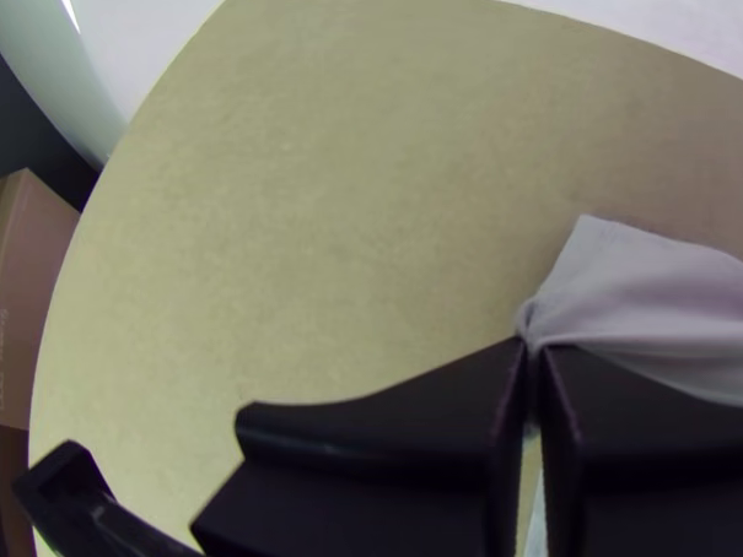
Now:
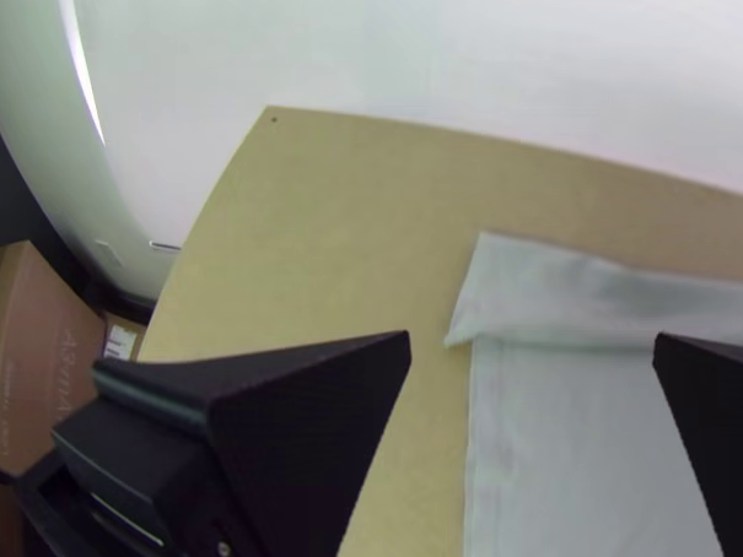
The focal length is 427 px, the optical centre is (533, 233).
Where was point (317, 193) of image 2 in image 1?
[278, 113]
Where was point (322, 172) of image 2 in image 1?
[296, 73]
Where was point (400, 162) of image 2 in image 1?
[441, 56]
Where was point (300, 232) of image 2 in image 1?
[234, 192]
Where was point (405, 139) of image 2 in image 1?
[456, 16]
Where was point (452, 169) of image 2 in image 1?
[538, 75]
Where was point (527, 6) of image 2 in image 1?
out of view
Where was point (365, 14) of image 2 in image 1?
out of view
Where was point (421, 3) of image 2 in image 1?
out of view
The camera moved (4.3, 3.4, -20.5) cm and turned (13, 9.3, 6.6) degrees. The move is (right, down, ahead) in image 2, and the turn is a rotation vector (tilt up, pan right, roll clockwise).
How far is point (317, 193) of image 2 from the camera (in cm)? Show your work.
Same point in image 1: (278, 113)
Lens distortion: too large to triangulate
Depth by eye ≈ 37.6 cm
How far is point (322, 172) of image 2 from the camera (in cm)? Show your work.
Same point in image 1: (296, 73)
Lens distortion: too large to triangulate
Depth by eye ≈ 39.3 cm
